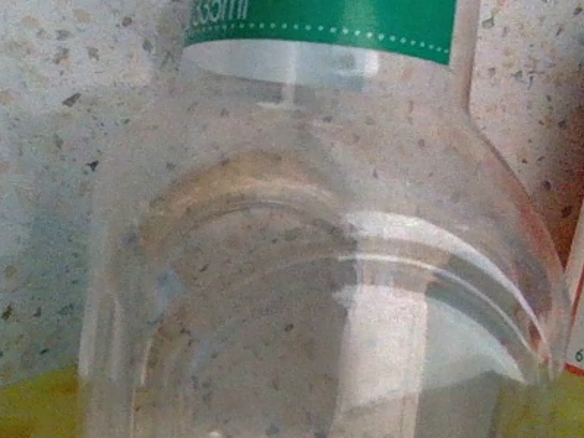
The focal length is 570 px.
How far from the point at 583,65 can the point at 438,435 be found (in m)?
0.101

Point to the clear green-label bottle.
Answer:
(313, 265)

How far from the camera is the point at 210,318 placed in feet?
0.232

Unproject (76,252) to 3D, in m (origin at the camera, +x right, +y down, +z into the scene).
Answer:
(-0.039, 0.006, 0.103)

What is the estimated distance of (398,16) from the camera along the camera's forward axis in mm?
74

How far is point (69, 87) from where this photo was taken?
99mm

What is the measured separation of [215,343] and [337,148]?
28 mm

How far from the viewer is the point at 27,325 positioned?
0.102m

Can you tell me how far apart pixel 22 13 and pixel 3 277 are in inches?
1.82

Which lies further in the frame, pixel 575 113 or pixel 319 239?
pixel 575 113

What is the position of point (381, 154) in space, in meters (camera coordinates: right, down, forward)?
(0.011, -0.008, 0.073)

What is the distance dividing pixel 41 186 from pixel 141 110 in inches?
0.87

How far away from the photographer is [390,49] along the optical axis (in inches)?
2.90

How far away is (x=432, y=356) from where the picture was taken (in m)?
0.072

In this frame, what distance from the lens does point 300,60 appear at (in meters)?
0.074

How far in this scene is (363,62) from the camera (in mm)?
73

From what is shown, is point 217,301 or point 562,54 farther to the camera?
point 562,54

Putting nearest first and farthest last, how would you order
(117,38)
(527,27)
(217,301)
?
(217,301) → (117,38) → (527,27)
